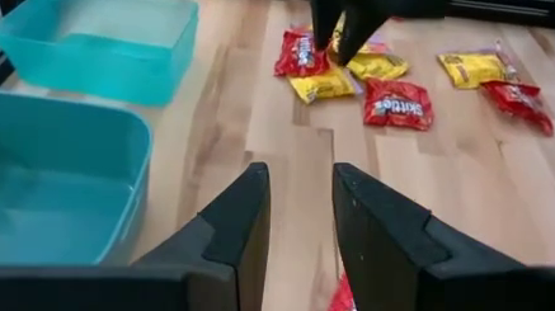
- how far the red candy packet at (398,103) from gripper fingers
- ~372 millimetres
- Is the yellow packet at (330,84) less than 150 millimetres from the gripper's fingertips?
- No
